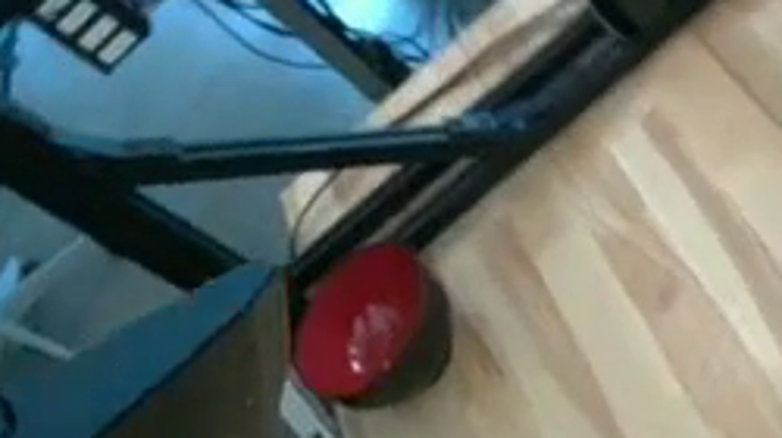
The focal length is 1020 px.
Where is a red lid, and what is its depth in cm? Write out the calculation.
Pixel: (364, 317)
Endpoints: (301, 380), (421, 260)
Span in the image = sqrt((421 - 301)^2 + (380 - 260)^2) = 170 px
True span: about 11.3 cm
Distance = focal length * true span / span in the image = 1020 * 11.3 / 170 = 67.8 cm
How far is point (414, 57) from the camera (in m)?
2.185
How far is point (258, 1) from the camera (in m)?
1.820
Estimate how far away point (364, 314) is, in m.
0.712
